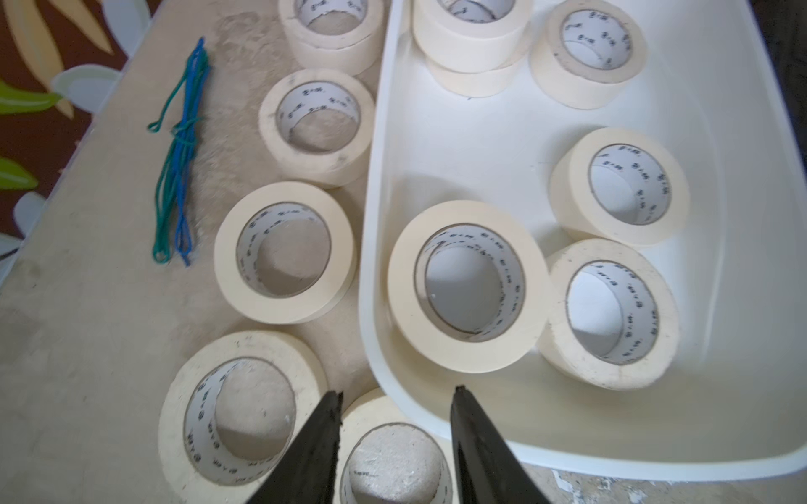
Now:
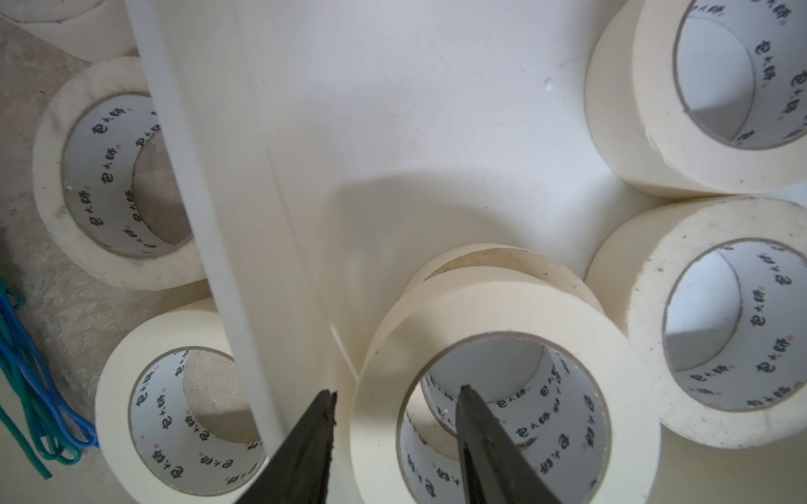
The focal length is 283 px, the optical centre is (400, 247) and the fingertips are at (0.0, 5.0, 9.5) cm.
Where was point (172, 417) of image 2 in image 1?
[251, 253]
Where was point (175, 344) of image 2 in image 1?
[295, 199]
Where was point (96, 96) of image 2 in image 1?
[317, 78]
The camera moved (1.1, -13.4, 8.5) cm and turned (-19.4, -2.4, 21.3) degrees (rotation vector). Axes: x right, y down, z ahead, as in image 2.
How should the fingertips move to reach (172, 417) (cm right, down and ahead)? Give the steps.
Match in image 1: (251, 253)
Lens distortion: small
Corrected for the turn = (251, 253) rotated by (19.4, 2.4, -21.3) degrees = (258, 210)
Parallax in y = 210 − 417 = -207 px
Pixels from centre = 210 − 247 = -37 px
Depth = (focal length × move down − pixels from centre × move ahead) / parallax = (283 × (-13.4) − (-37) × 8.5) / (-207) = (-3792.2 − (-314.5)) / (-207) = -3477.7 / (-207) = 16.8 cm
Right of the camera ≈ -13.6 cm
Down from the camera ≈ 9.5 cm
Offset = (right, down, depth) − fingertips = (-13.6, 9.5, 16.8) − (0.0, 5.0, 9.5) = (-13.6, 4.5, 7.3) cm
Would the fingertips close on that exact spot? no
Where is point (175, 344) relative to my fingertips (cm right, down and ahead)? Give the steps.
Match in image 1: (295, 199)
Lens distortion: small
Corrected for the turn = (295, 199) rotated by (19.4, 2.4, -21.3) degrees = (269, 140)
Parallax in y = 140 − 344 = -204 px
Pixels from centre = 140 − 247 = -107 px
Depth = (focal length × move down − pixels from centre × move ahead) / parallax = (283 × (-13.4) − (-107) × 8.5) / (-204) = (-3792.2 − (-909.5)) / (-204) = -2882.7 / (-204) = 14.1 cm
Right of the camera ≈ -11.2 cm
Down from the camera ≈ 4.6 cm
Offset = (right, down, depth) − fingertips = (-11.2, 4.6, 14.1) − (0.0, 5.0, 9.5) = (-11.2, -0.4, 4.6) cm
Would the fingertips close on that exact spot? no
